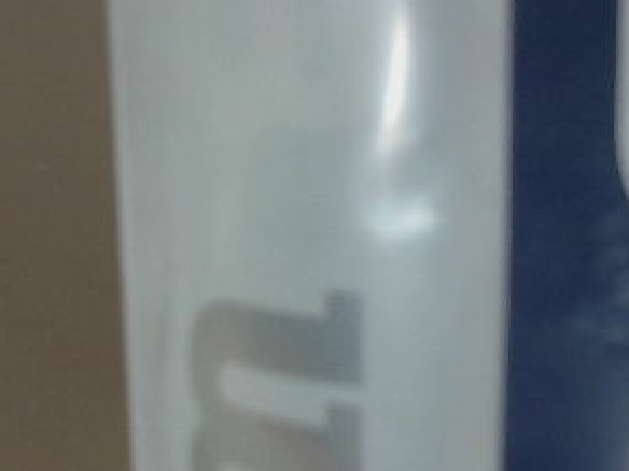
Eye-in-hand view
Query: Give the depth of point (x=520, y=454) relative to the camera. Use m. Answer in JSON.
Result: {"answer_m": 0.118}
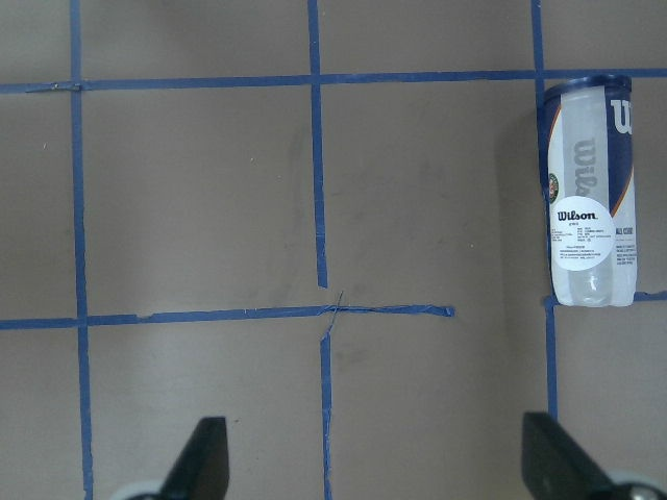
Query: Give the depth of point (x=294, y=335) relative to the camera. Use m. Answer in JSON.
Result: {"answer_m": 0.500}
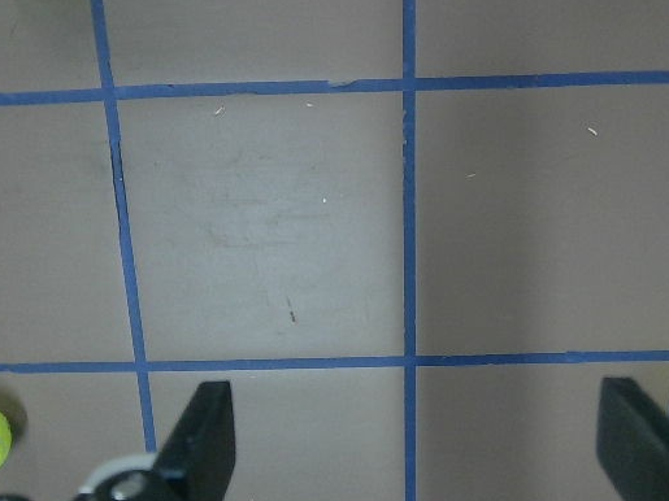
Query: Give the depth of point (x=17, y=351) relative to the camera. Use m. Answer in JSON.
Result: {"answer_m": 0.559}
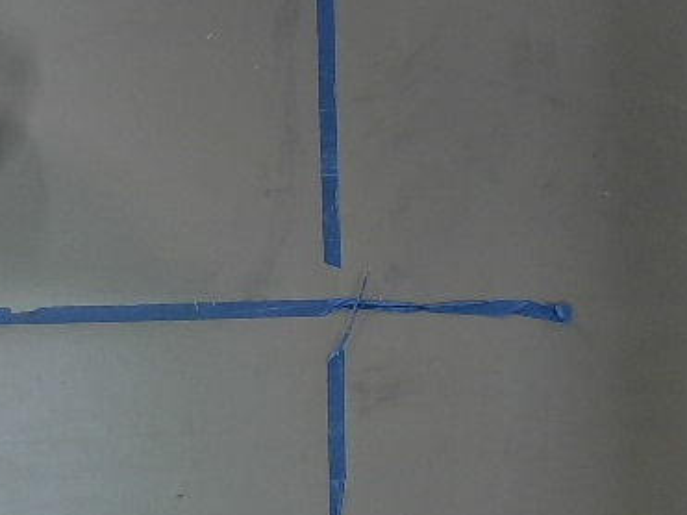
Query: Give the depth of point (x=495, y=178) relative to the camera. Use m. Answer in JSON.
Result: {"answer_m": 0.506}
